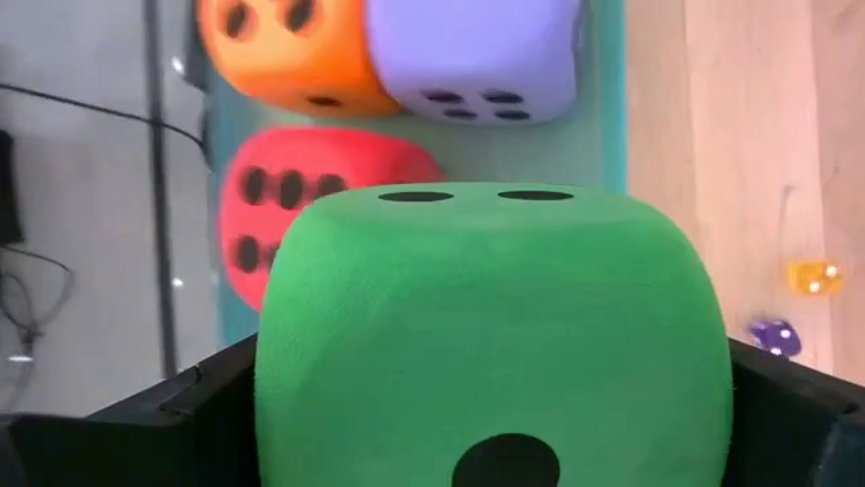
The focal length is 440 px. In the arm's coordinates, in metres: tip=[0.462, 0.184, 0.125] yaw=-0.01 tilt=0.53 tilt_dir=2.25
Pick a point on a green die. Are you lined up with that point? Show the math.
Green die: at (493, 342)
Going straight down, the gripper lands at: (476, 324)
Error right in the picture ≈ 0.016 m
Error up in the picture ≈ 0.003 m
Picture right, in the arm's axes = (cos(yaw), sin(yaw)) = (cos(-0.01), sin(-0.01)) = (1.000, -0.010)
Picture up, in the arm's axes = (-sin(yaw), cos(yaw)) = (0.010, 1.000)
Move = error right × picture right + error up × picture up = 0.016 × (1.000, -0.010) + 0.003 × (0.010, 1.000) = (0.016, 0.003) m
New position = tip + move = (0.462, 0.184) + (0.016, 0.003) = (0.478, 0.187) m
Distance to move = √(0.016² + 0.003²) = 0.016 m
Lined up (within 0.02 m)? 0.016 < 0.02, so yes
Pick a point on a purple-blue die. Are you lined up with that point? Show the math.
Purple-blue die: at (773, 333)
Going straight down, the gripper lands at: (476, 324)
Error right in the picture ≈ 0.096 m
Error up in the picture ≈ -0.013 m
Picture right, in the arm's axes = (cos(yaw), sin(yaw)) = (cos(-0.01), sin(-0.01)) = (1.000, -0.010)
Picture up, in the arm's axes = (-sin(yaw), cos(yaw)) = (0.010, 1.000)
Move = error right × picture right + error up × picture up = 0.096 × (1.000, -0.010) + (-0.013) × (0.010, 1.000) = (0.096, -0.014) m
New position = tip + move = (0.462, 0.184) + (0.096, -0.014) = (0.558, 0.170) m
Distance to move = √(0.096² + (-0.014)²) = 0.097 m
Lined up (within 0.02 m)? 0.097 ≥ 0.02, so no
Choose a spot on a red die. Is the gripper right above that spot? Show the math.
Red die: at (295, 164)
Going straight down, the gripper lands at: (476, 324)
Error right in the picture ≈ -0.083 m
Error up in the picture ≈ 0.055 m
Picture right, in the arm's axes = (cos(yaw), sin(yaw)) = (cos(-0.01), sin(-0.01)) = (1.000, -0.010)
Picture up, in the arm's axes = (-sin(yaw), cos(yaw)) = (0.010, 1.000)
Move = error right × picture right + error up × picture up = -0.083 × (1.000, -0.010) + 0.055 × (0.010, 1.000) = (-0.082, 0.056) m
New position = tip + move = (0.462, 0.184) + (-0.082, 0.056) = (0.380, 0.240) m
Distance to move = √((-0.082)² + 0.056²) = 0.099 m
Lined up (within 0.02 m)? 0.099 ≥ 0.02, so no
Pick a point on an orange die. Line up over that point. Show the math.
Orange die: at (815, 277)
Going straight down, the gripper lands at: (476, 324)
Error right in the picture ≈ 0.111 m
Error up in the picture ≈ 0.010 m
Picture right, in the arm's axes = (cos(yaw), sin(yaw)) = (cos(-0.01), sin(-0.01)) = (1.000, -0.010)
Picture up, in the arm's axes = (-sin(yaw), cos(yaw)) = (0.010, 1.000)
Move = error right × picture right + error up × picture up = 0.111 × (1.000, -0.010) + 0.010 × (0.010, 1.000) = (0.111, 0.009) m
New position = tip + move = (0.462, 0.184) + (0.111, 0.009) = (0.573, 0.193) m
Distance to move = √(0.111² + 0.009²) = 0.111 m
Lined up before moving (within 0.02 m)? 0.111 ≥ 0.02, so no
